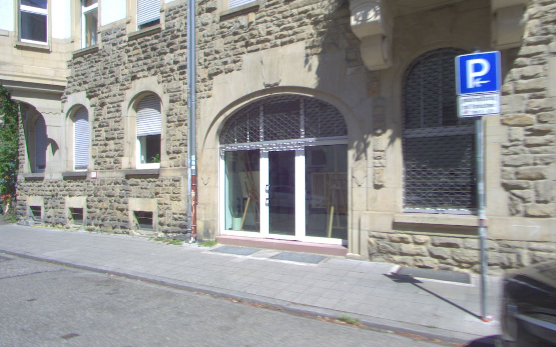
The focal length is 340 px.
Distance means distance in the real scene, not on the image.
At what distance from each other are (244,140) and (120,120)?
3631 mm

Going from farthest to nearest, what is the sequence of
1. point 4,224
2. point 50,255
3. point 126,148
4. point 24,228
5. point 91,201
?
1. point 4,224
2. point 24,228
3. point 91,201
4. point 126,148
5. point 50,255

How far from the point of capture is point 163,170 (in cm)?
921

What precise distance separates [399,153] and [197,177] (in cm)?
492

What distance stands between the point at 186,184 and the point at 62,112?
6162 millimetres

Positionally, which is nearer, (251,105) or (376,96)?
(376,96)

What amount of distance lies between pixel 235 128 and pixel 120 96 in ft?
11.9

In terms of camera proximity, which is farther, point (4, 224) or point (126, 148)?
point (4, 224)

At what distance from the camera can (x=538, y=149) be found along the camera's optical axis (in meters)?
5.00

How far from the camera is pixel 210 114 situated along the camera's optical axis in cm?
844

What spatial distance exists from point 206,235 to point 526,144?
6766mm

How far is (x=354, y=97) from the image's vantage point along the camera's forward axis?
6548 millimetres

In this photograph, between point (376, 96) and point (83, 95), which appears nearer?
point (376, 96)

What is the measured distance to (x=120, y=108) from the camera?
402 inches

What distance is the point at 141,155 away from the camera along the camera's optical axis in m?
10.3

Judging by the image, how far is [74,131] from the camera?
11856mm

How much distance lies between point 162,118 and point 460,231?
7589 mm

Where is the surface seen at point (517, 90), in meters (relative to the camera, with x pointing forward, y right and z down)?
(5.15, 3.69, -1.24)

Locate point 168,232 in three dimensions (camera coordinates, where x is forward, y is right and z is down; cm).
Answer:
(914, -285, 149)

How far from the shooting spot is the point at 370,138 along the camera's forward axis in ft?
20.9

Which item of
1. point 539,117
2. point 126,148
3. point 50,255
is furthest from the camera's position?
point 126,148

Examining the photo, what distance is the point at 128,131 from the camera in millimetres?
10118

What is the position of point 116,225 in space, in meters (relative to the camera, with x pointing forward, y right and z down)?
(10.16, -4.64, 1.43)
